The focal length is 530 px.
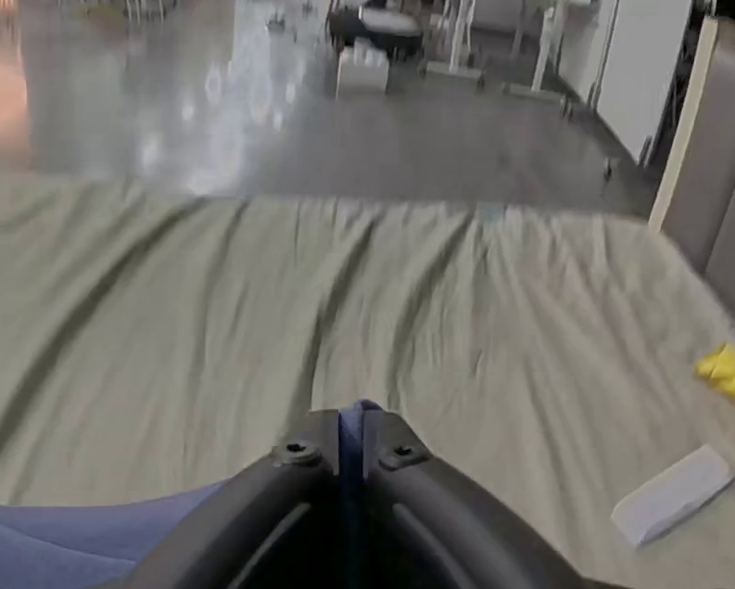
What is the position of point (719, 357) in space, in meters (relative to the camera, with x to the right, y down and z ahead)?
(0.443, 0.098, 0.576)

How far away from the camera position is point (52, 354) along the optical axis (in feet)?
1.658

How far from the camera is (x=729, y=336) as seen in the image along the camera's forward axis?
2.085ft

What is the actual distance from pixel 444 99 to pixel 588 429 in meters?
2.898

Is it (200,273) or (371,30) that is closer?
(200,273)

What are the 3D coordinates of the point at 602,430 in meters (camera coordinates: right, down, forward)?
(0.246, 0.151, 0.517)

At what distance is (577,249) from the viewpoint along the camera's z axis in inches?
31.60

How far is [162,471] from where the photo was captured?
17.00 inches

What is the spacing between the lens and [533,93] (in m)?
3.316

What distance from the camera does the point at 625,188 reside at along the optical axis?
227.2cm

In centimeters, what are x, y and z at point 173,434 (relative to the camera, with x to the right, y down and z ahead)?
(-17.8, 13.6, 46.5)

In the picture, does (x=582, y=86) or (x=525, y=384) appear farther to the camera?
(x=582, y=86)

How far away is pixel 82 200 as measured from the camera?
0.754m

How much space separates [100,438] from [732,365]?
70.6 centimetres

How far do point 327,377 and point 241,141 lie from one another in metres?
2.005

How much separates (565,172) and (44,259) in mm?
2271

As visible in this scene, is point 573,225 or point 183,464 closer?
point 183,464

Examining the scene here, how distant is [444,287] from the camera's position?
0.696 metres

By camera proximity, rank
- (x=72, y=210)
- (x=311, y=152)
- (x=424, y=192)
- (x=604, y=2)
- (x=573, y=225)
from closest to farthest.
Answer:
(x=72, y=210), (x=573, y=225), (x=424, y=192), (x=311, y=152), (x=604, y=2)

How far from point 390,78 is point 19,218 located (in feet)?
9.911

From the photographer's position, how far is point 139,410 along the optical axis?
0.477 meters

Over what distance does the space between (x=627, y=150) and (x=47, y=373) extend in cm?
295.7

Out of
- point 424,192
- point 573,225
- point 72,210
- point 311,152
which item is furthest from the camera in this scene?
point 311,152
